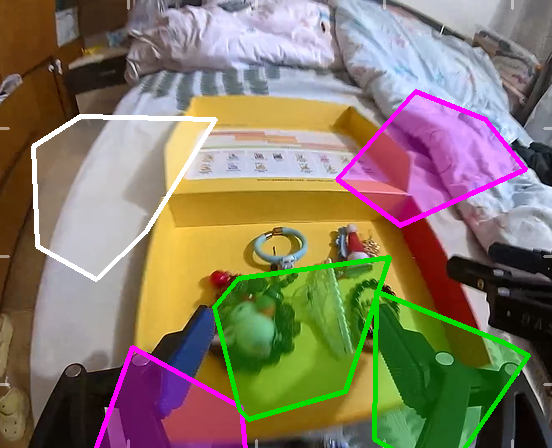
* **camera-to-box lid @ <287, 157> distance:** 14 inches
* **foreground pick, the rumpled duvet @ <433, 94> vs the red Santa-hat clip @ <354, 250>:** the red Santa-hat clip
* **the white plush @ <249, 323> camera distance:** 8 inches
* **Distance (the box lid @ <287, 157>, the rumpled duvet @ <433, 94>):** 30 inches
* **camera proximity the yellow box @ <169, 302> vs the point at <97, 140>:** the yellow box @ <169, 302>
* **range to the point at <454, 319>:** 9 inches
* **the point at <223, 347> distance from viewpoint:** 8 inches
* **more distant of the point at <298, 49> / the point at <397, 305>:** the point at <298, 49>
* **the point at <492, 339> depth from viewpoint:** 10 inches
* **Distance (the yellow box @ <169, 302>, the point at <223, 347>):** 3 inches
